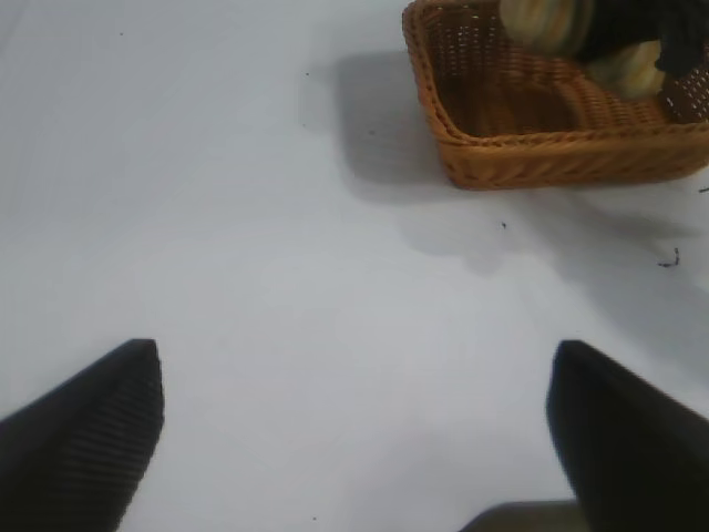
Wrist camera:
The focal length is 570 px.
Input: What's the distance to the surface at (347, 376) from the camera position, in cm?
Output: Close to 38.1 cm.
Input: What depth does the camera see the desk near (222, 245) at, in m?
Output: The camera is 0.450 m from the desk near (222, 245).
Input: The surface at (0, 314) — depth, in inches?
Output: Its depth is about 16.4 in.
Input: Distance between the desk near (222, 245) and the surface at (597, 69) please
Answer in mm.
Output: Approximately 316 mm.
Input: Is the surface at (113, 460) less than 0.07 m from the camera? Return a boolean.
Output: False
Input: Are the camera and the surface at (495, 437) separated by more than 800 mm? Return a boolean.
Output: False
